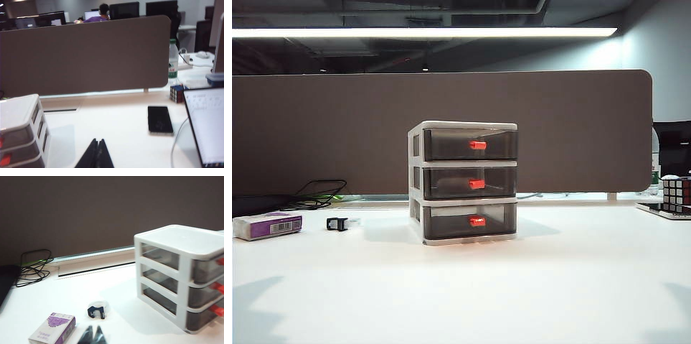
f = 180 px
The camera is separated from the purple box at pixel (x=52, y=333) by 31.7 cm.
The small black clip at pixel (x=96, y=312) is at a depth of 38.4 cm.
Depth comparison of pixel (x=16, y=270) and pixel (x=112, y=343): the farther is pixel (x=16, y=270).
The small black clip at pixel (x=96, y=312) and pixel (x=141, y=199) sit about 45.8 cm from each other.
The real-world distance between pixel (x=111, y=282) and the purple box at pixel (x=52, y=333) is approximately 23.6 cm.
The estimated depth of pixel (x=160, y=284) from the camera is 36.5 cm.
